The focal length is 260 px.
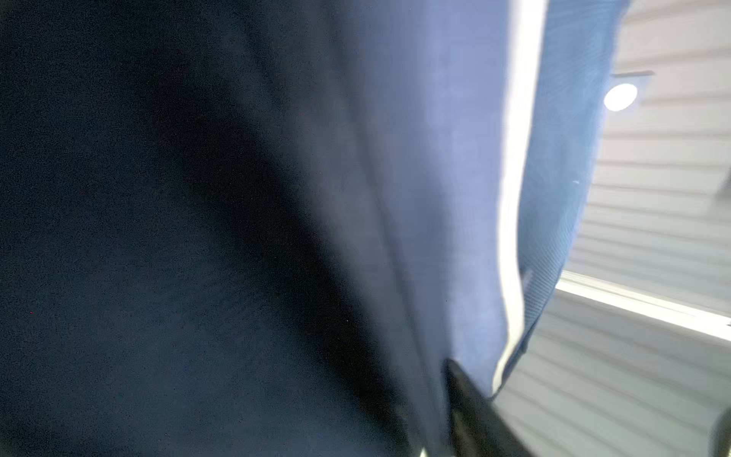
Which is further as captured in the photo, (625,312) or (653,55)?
(625,312)

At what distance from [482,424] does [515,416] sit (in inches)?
31.95

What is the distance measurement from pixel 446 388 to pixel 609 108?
1.764 ft

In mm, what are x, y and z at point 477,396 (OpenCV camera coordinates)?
(32, 45, 73)

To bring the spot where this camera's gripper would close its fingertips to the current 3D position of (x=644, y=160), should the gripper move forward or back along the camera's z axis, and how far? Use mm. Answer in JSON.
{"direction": "forward", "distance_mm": 341}

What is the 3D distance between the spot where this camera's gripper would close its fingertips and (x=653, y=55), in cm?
52.8

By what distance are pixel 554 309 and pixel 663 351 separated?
0.218 meters

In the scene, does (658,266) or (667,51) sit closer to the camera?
(667,51)

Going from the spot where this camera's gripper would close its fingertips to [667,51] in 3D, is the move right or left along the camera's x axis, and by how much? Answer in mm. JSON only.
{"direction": "right", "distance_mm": 391}

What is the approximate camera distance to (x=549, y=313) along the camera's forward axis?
2.472ft

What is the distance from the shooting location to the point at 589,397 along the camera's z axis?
2.038 ft

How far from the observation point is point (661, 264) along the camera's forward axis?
562 mm

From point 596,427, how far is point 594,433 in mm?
13

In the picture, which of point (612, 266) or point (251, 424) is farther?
point (612, 266)

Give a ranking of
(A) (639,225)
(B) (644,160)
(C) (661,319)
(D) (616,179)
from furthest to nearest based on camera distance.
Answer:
(C) (661,319)
(A) (639,225)
(D) (616,179)
(B) (644,160)

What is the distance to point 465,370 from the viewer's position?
0.089 meters

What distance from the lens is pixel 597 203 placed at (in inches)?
21.26

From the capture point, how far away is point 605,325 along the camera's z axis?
682 millimetres

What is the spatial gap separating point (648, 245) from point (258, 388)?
0.794 metres

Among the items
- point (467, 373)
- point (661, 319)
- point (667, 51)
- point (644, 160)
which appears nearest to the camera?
point (467, 373)

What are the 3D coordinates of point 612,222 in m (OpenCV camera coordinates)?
(0.536, -0.010, 0.555)

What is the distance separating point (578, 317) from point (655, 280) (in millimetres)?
186

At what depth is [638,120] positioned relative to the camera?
0.399m

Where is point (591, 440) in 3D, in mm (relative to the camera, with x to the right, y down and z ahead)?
(516, 453, 582)

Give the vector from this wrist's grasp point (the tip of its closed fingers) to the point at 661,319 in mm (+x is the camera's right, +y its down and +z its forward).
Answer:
(739, 163, 544)

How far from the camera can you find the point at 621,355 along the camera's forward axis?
636 millimetres

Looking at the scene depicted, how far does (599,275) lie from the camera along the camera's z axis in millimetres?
693
